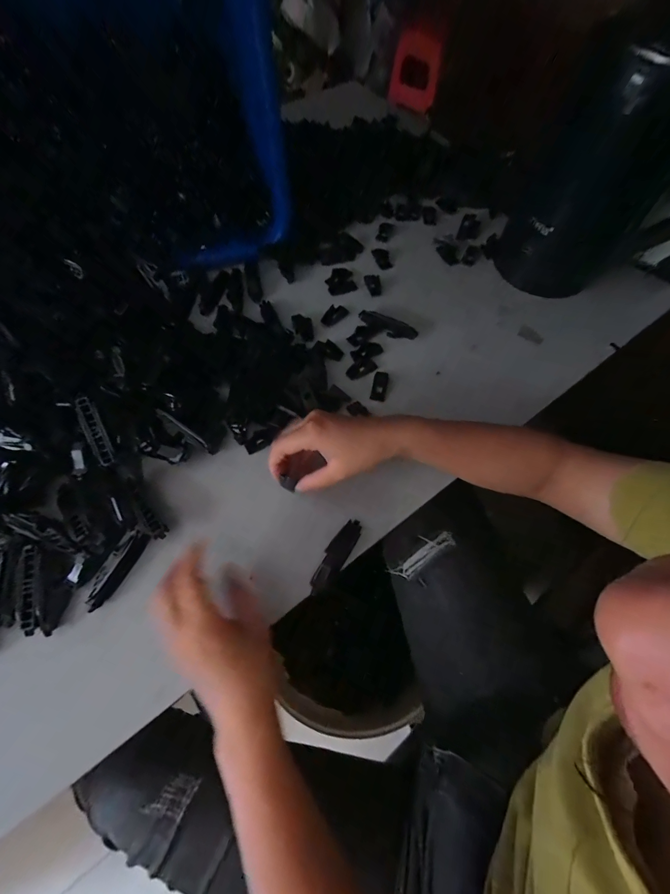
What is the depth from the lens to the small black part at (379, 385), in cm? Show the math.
Opposite edges: (383, 371), (377, 401)
Physical size across the line of sight ~ 3.8 cm
Size in the image = sqrt((383 - 377)**2 + (401 - 371)**2) = 31 px
Focal length ~ 360 px
Distance from the camera = focal length * physical size / size in the image = 360 * 3.8 / 31 = 44.1 cm
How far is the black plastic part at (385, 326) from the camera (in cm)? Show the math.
Opposite edges: (358, 315), (417, 336)
Physical size across the line of sight ~ 8.3 cm
Size in the image = sqrt((417 - 358)**2 + (336 - 315)**2) = 63 px
Distance from the camera = focal length * physical size / size in the image = 360 * 8.3 / 63 = 47.4 cm
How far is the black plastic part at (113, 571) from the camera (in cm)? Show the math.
Opposite edges: (142, 532), (87, 609)
Physical size across the line of sight ~ 9.2 cm
Size in the image = sqrt((142 - 87)**2 + (609 - 532)**2) = 95 px
Distance from the camera = focal length * physical size / size in the image = 360 * 9.2 / 95 = 34.9 cm
